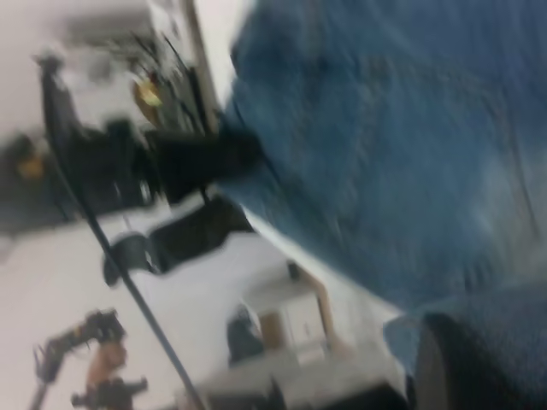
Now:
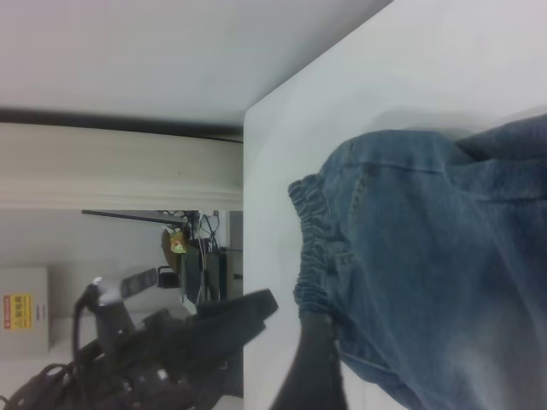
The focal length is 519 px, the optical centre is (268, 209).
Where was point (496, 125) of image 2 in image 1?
out of view
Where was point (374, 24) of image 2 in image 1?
out of view
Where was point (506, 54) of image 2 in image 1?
out of view
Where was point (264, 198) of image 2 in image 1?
out of view
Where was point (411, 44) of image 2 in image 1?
out of view
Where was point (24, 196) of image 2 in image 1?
out of view
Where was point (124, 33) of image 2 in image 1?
out of view
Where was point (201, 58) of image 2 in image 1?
out of view
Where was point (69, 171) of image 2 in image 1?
out of view
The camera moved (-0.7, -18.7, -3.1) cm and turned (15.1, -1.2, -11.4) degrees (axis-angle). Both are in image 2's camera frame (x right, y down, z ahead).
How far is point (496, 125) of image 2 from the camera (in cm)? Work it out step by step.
Same point in image 1: out of view, so can't triangulate
Depth by eye ≈ 31.9 cm
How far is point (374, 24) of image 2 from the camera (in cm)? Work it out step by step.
Same point in image 1: out of view, so can't triangulate
Depth by eye ≈ 46.1 cm
